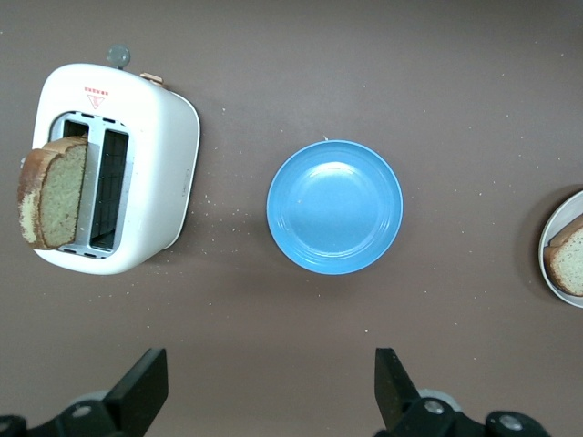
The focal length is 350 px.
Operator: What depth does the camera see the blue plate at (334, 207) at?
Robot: 53.2cm
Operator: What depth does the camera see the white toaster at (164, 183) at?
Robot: 40.2cm
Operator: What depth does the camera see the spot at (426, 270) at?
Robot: 56.0cm
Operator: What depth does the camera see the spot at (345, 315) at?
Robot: 57.1cm
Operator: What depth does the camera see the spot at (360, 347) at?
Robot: 58.2cm
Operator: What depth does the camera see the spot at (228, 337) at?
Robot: 57.4cm
